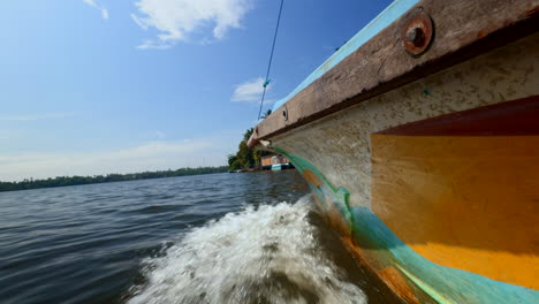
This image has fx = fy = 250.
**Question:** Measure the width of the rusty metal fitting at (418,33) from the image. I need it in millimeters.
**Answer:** 50

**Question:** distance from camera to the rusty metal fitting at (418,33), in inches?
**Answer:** 11.3

